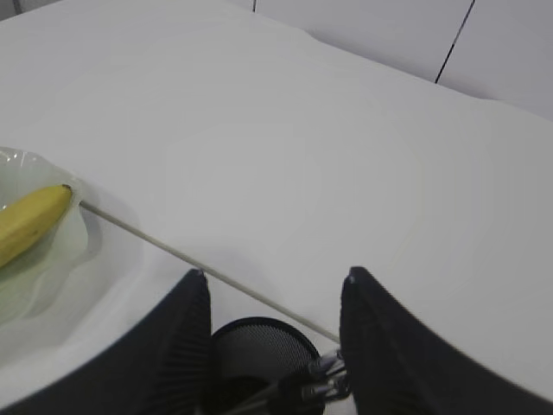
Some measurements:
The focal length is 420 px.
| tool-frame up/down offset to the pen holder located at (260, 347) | 16.0 cm down. |
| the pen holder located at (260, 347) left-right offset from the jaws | 0.8 cm left. |
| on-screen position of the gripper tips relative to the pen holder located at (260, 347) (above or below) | Above. |
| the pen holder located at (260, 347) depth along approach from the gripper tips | 13.7 cm. |
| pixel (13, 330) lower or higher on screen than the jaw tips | Lower. |
